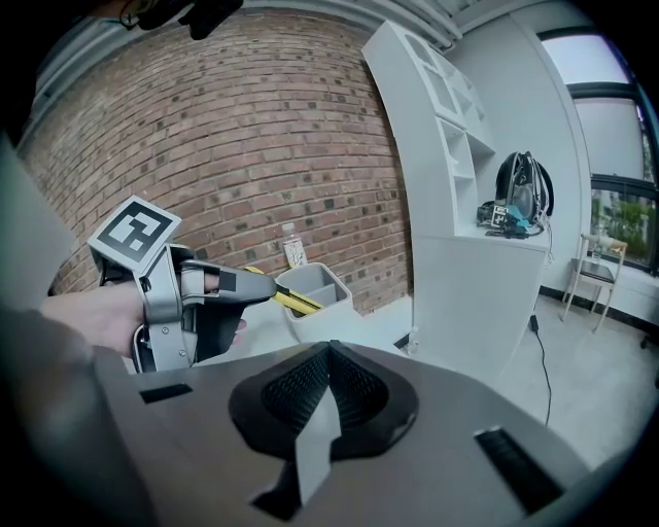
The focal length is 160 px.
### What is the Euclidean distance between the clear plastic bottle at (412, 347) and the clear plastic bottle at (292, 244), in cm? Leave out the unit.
97.0

